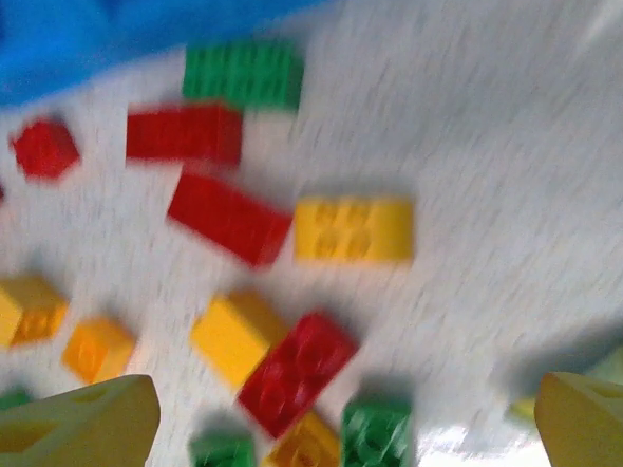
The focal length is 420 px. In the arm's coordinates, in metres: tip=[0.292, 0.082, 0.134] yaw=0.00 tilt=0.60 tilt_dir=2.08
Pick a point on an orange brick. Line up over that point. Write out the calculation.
Orange brick: pixel (99, 348)
Going straight down, the gripper lands at: (420, 322)
Offset right in the image ≈ -0.188 m
Offset up in the image ≈ -0.018 m
Image right, in the arm's axes = (cos(yaw), sin(yaw)) = (cos(0.00), sin(0.00)) = (1.000, 0.000)
Image up, in the arm's axes = (-sin(yaw), cos(yaw)) = (0.000, 1.000)
Move = offset right * image right + offset up * image up = -0.188 * (1.000, 0.000) + (-0.018) * (0.000, 1.000) = (-0.188, -0.018) m
New position = tip + move = (0.292, 0.082) + (-0.188, -0.018) = (0.104, 0.064) m
Length of the move = sqrt((-0.188)^2 + (-0.018)^2) = 0.189 m
Already lined up (within 0.02 m)? 0.189 >= 0.02, so no
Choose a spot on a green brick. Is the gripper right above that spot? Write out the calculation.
Green brick: pixel (376, 427)
Going straight down, the gripper lands at: (420, 322)
Offset right in the image ≈ -0.020 m
Offset up in the image ≈ -0.048 m
Image right, in the arm's axes = (cos(yaw), sin(yaw)) = (cos(0.00), sin(0.00)) = (1.000, 0.000)
Image up, in the arm's axes = (-sin(yaw), cos(yaw)) = (0.000, 1.000)
Move = offset right * image right + offset up * image up = -0.020 * (1.000, 0.000) + (-0.048) * (0.000, 1.000) = (-0.020, -0.048) m
New position = tip + move = (0.292, 0.082) + (-0.020, -0.048) = (0.272, 0.034) m
Length of the move = sqrt((-0.020)^2 + (-0.048)^2) = 0.052 m
Lined up (within 0.02 m)? 0.052 >= 0.02, so no
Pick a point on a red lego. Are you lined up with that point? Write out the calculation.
Red lego: pixel (280, 391)
Going straight down, the gripper lands at: (420, 322)
Offset right in the image ≈ -0.069 m
Offset up in the image ≈ -0.034 m
Image right, in the arm's axes = (cos(yaw), sin(yaw)) = (cos(0.00), sin(0.00)) = (1.000, 0.000)
Image up, in the arm's axes = (-sin(yaw), cos(yaw)) = (0.000, 1.000)
Move = offset right * image right + offset up * image up = -0.069 * (1.000, 0.000) + (-0.034) * (0.000, 1.000) = (-0.069, -0.034) m
New position = tip + move = (0.292, 0.082) + (-0.069, -0.034) = (0.223, 0.048) m
Length of the move = sqrt((-0.069)^2 + (-0.034)^2) = 0.077 m
Lined up (within 0.02 m)? 0.077 >= 0.02, so no
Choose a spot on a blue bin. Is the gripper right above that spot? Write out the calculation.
Blue bin: pixel (64, 32)
Going straight down, the gripper lands at: (420, 322)
Offset right in the image ≈ -0.165 m
Offset up in the image ≈ 0.148 m
Image right, in the arm's axes = (cos(yaw), sin(yaw)) = (cos(0.00), sin(0.00)) = (1.000, 0.000)
Image up, in the arm's axes = (-sin(yaw), cos(yaw)) = (0.000, 1.000)
Move = offset right * image right + offset up * image up = -0.165 * (1.000, 0.000) + 0.148 * (0.000, 1.000) = (-0.165, 0.148) m
New position = tip + move = (0.292, 0.082) + (-0.165, 0.148) = (0.127, 0.230) m
Length of the move = sqrt((-0.165)^2 + 0.148^2) = 0.222 m
Lined up (within 0.02 m)? 0.222 >= 0.02, so no
